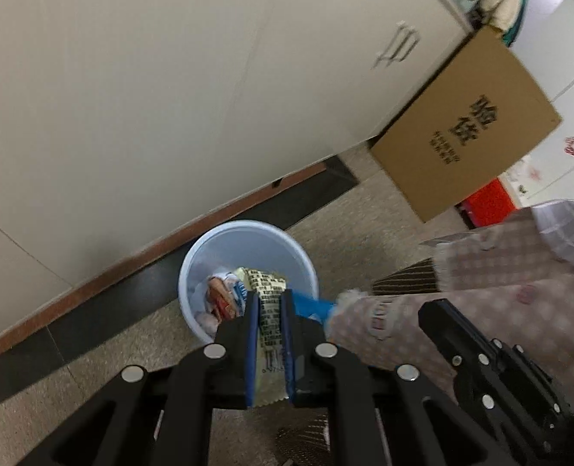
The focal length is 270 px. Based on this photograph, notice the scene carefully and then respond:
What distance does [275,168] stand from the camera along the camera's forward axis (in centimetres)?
69.7

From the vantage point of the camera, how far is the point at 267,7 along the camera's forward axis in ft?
0.70

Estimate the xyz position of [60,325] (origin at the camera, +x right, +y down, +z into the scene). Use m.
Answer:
(-0.548, 0.231, 0.441)

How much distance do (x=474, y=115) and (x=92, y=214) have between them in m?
1.16

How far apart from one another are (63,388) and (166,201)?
0.55 metres

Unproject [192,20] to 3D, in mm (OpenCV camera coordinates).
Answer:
(-84, -203, 179)

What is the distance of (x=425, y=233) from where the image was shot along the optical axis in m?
1.10

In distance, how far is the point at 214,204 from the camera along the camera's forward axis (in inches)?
25.60

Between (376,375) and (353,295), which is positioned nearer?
(376,375)

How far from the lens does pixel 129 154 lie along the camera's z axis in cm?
28.9

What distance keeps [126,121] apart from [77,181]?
10.4 cm

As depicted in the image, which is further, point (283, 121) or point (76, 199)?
point (283, 121)

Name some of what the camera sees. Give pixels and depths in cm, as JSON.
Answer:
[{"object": "yellowish printed wrapper", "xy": [270, 315], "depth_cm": 11.6}, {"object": "pale blue bin", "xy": [250, 248], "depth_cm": 54.1}, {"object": "cream cabinet", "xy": [144, 87], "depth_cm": 21.6}, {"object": "cardboard box", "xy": [467, 130], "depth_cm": 78.6}]

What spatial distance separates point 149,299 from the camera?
1.869 feet

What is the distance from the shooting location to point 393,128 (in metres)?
1.03

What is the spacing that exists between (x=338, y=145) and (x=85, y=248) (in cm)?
82.0

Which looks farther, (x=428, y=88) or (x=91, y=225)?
(x=428, y=88)

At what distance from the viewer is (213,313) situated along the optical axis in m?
0.59
